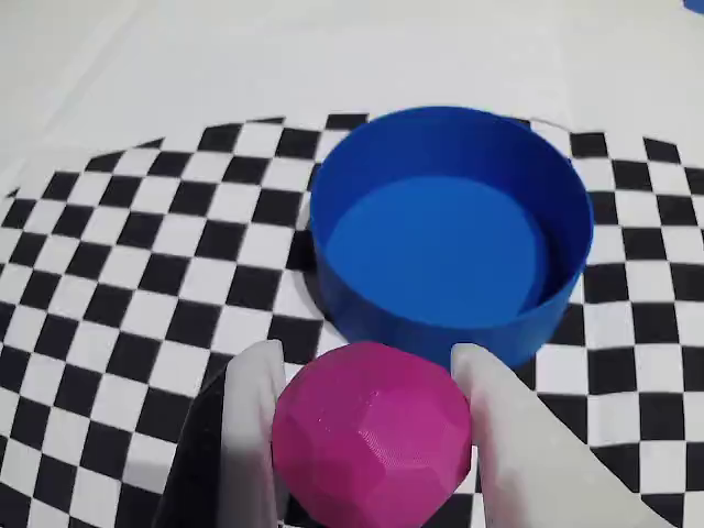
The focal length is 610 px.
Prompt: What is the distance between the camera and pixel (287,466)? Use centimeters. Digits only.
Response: 8.8

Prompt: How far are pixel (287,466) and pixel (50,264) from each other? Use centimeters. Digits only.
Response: 20.6

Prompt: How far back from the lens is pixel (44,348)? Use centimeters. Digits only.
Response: 20.9

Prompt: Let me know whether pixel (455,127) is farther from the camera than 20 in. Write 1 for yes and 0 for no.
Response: 0

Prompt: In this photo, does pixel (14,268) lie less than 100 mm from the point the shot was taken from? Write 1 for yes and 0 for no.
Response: 0

